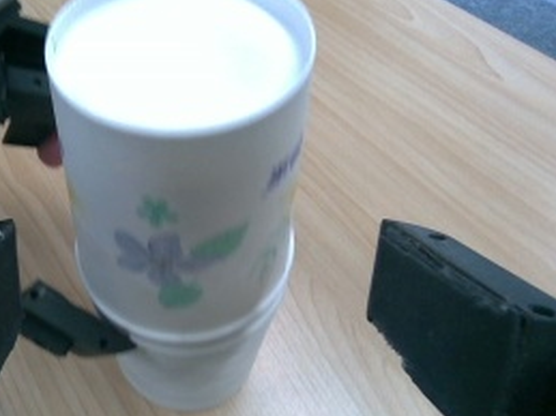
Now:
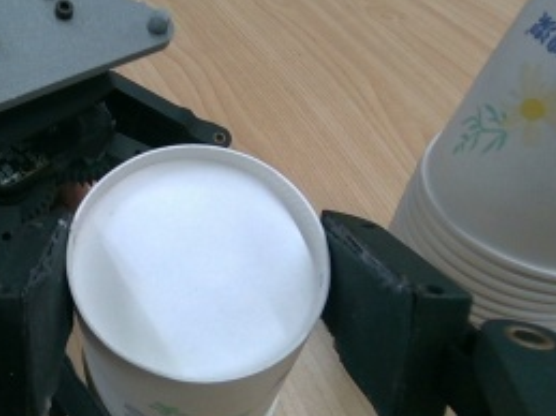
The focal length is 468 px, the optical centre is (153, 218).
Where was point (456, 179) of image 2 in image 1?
[90, 275]
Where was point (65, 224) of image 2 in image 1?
moved
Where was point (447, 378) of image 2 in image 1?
on the gripper
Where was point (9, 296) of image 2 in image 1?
on the gripper
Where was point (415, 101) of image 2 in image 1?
hidden
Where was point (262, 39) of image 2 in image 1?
hidden
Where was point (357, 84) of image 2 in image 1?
hidden
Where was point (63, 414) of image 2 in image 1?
moved
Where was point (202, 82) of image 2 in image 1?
out of view
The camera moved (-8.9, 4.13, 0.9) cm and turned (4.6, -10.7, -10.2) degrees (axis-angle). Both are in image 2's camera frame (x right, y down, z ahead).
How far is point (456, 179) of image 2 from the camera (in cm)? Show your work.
In image 1: (90, 275)
Lens distortion: small
With the camera's turn undone = (90, 275) rotated by (-4.6, 10.7, 10.2) degrees = (165, 308)
Disparity in x = 165 - 456 = -291 px
Pixels from centre = 165 - 153 = 12 px
Depth = (focal length * move right - pixels from centre * move ahead) / disparity = (468 * (-8.9) - 12 * 0.9) / (-291) = (-4165.2 - 10.8) / (-291) = -4176 / (-291) = 14.4 cm
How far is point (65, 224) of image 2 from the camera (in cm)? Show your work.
In image 1: it moved, so can't triangulate
Depth by eye ≈ 9.5 cm
